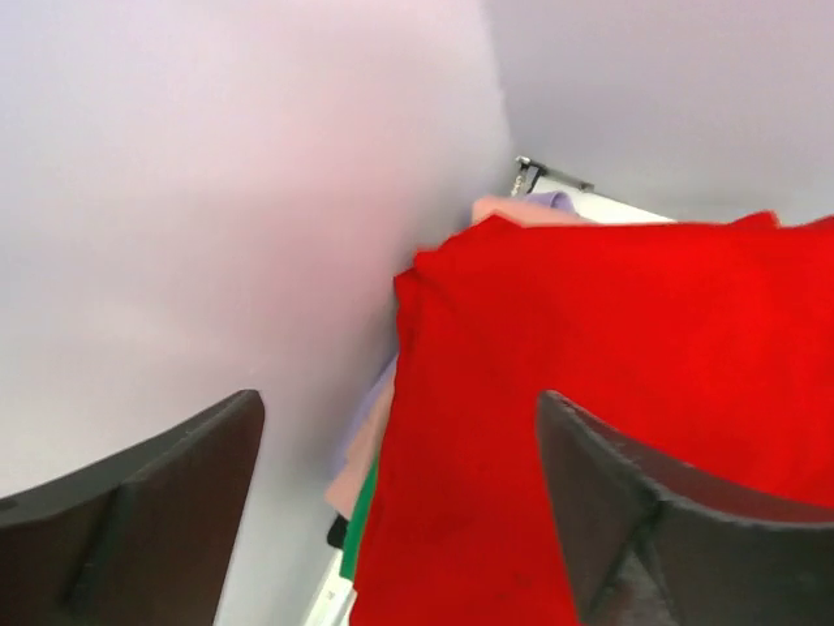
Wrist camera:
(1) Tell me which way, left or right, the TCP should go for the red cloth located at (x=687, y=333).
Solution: right
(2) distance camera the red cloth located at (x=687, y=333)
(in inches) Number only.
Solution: 9.3
